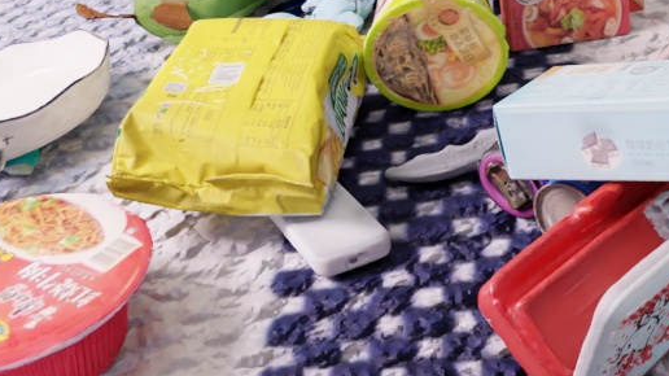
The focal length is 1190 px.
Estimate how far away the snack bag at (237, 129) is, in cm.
89.3
